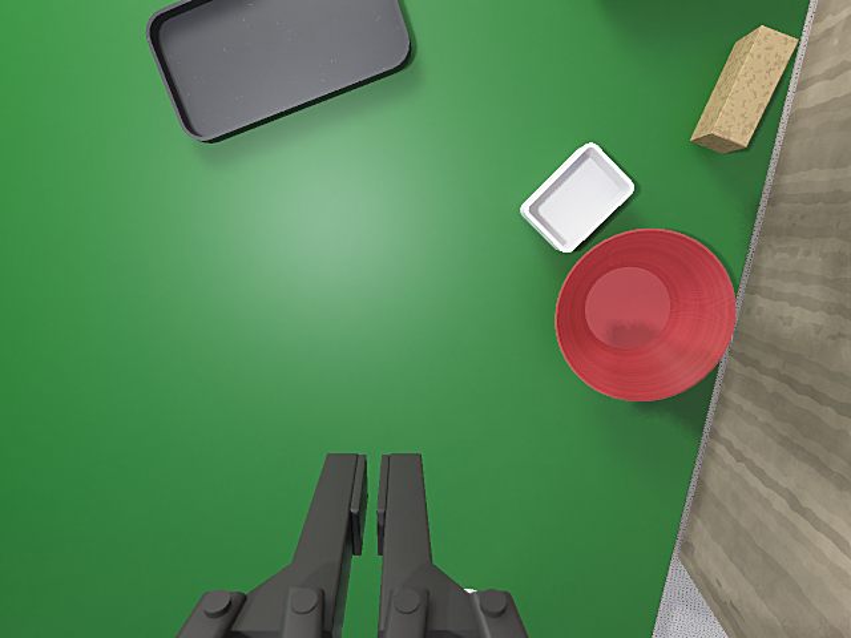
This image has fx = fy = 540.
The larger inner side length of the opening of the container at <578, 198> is 7 cm.
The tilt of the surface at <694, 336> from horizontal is 55 deg.
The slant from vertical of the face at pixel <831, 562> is 0 deg.
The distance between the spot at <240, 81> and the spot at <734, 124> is 39 cm.
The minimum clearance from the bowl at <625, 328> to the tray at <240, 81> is 21 cm.
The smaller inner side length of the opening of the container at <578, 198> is 5 cm.
